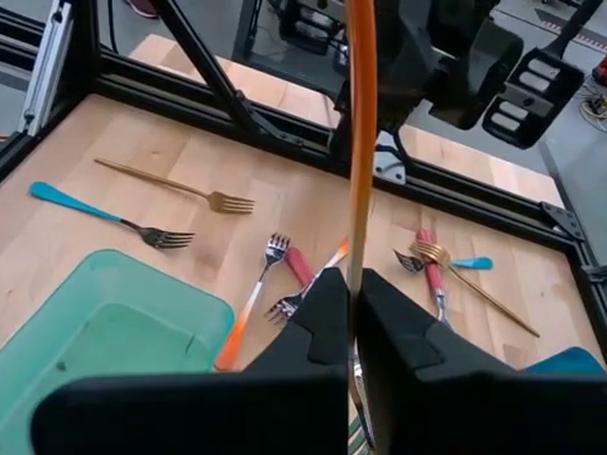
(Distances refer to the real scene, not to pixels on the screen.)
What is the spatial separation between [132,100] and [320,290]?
53.2 centimetres

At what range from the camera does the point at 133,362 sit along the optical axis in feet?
1.11

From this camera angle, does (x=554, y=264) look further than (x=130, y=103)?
Yes

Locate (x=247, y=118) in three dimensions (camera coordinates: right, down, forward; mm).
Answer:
(-73, -142, 533)

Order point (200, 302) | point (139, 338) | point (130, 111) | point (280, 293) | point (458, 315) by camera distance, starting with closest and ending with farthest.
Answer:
point (139, 338), point (200, 302), point (280, 293), point (458, 315), point (130, 111)

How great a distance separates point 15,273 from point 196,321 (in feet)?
0.53

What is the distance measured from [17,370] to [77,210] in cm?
16.6

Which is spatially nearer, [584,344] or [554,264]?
[584,344]

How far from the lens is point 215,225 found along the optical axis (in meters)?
0.46

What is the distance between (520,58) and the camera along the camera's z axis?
23.4 cm

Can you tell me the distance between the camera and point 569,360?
1.354 feet

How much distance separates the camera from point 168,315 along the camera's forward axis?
373 mm

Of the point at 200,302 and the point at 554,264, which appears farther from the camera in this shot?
the point at 554,264

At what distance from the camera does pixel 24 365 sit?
1.032ft

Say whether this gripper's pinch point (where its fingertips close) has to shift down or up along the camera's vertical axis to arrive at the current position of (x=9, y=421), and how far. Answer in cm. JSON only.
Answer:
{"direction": "down", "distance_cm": 11.9}

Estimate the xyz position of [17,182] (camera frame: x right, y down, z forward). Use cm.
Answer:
(-29.1, -4.6, 41.7)

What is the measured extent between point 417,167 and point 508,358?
28.5cm

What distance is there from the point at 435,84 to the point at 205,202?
299 mm

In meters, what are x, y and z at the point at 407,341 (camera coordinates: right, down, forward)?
(0.018, 0.019, 0.069)

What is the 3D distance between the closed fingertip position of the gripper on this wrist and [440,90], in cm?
18.5

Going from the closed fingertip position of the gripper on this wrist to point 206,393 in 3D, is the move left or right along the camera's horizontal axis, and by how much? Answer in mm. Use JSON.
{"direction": "left", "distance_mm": 19}

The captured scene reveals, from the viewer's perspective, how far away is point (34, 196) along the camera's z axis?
1.353ft

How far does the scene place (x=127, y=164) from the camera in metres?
0.47

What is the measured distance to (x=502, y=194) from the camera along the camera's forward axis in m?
0.63

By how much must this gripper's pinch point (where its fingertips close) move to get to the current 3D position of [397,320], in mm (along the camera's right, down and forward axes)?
(6, -1, -32)

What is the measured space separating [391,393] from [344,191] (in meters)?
0.49

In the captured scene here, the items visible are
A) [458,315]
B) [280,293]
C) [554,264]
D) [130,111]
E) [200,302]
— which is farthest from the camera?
[554,264]
